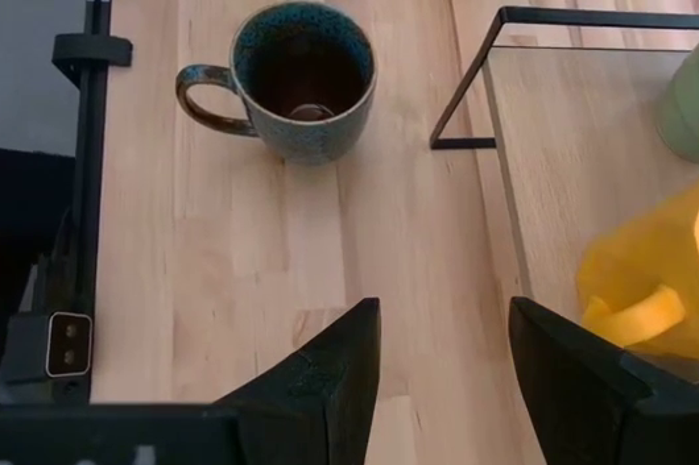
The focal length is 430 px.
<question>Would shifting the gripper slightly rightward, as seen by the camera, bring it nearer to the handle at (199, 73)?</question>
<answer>no</answer>
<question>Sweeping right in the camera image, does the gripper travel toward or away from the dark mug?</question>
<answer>away from</answer>
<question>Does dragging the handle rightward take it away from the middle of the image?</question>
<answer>no</answer>
